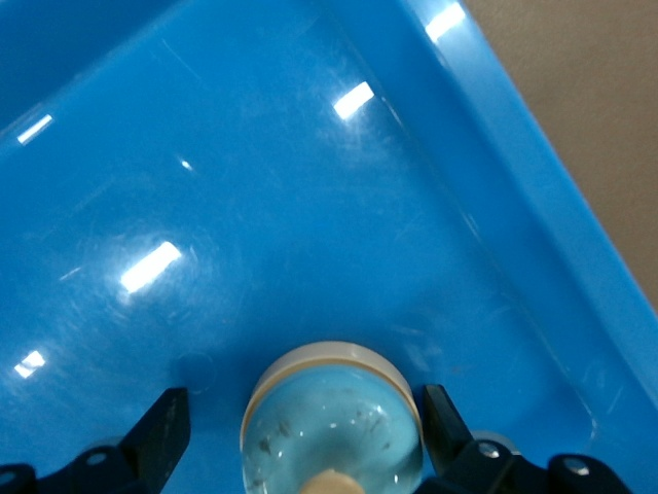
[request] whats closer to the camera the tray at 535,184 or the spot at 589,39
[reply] tray at 535,184
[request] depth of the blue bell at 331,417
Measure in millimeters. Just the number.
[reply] 120
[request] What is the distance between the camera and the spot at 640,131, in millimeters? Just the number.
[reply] 140
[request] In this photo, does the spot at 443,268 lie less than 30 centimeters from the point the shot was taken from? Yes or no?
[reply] yes
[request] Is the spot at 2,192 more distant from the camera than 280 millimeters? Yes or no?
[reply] no
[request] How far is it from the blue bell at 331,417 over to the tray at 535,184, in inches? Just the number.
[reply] 3.6
